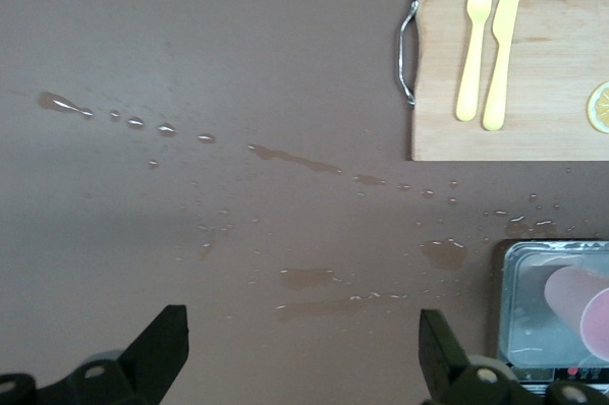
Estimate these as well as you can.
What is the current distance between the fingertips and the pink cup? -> 34.8 cm
